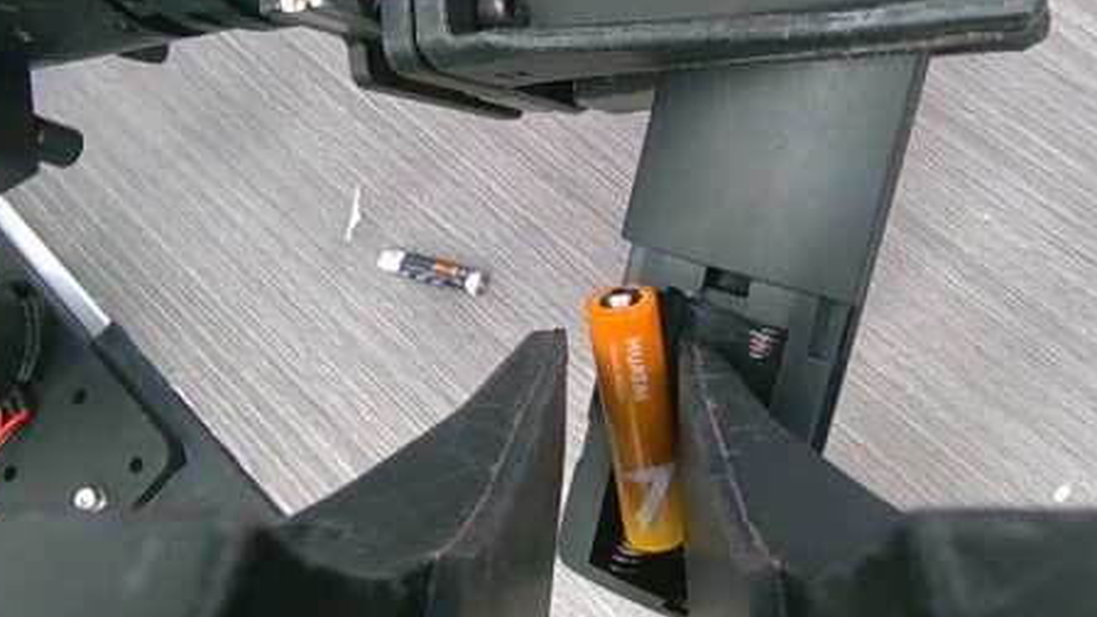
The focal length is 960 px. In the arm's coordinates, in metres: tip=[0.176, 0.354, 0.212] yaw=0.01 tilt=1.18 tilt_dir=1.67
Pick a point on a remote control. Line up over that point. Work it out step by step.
Remote control: at (792, 162)
Spot straight below the gripper: (617, 362)
Error right in the picture ≈ 0.029 m
Error up in the picture ≈ 0.025 m
Picture right, in the arm's axes = (cos(yaw), sin(yaw)) = (cos(0.01), sin(0.01)) = (1.000, 0.010)
Picture up, in the arm's axes = (-sin(yaw), cos(yaw)) = (-0.010, 1.000)
Move = error right × picture right + error up × picture up = 0.029 × (1.000, 0.010) + 0.025 × (-0.010, 1.000) = (0.029, 0.025) m
Goal = tip + move = (0.176, 0.354) + (0.029, 0.025) = (0.205, 0.379) m
Distance to move = √(0.029² + 0.025²) = 0.038 m
Lined up already (within 0.02 m)? 0.038 ≥ 0.02, so no
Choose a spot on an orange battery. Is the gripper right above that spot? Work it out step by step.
Orange battery: at (637, 407)
Spot straight below the gripper: (617, 362)
Error right in the picture ≈ 0.005 m
Error up in the picture ≈ -0.007 m
Picture right, in the arm's axes = (cos(yaw), sin(yaw)) = (cos(0.01), sin(0.01)) = (1.000, 0.010)
Picture up, in the arm's axes = (-sin(yaw), cos(yaw)) = (-0.010, 1.000)
Move = error right × picture right + error up × picture up = 0.005 × (1.000, 0.010) + (-0.007) × (-0.010, 1.000) = (0.005, -0.007) m
Goal = tip + move = (0.176, 0.354) + (0.005, -0.007) = (0.181, 0.347) m
Distance to move = √(0.005² + (-0.007)²) = 0.009 m
Lined up (within 0.02 m)? 0.009 < 0.02, so yes
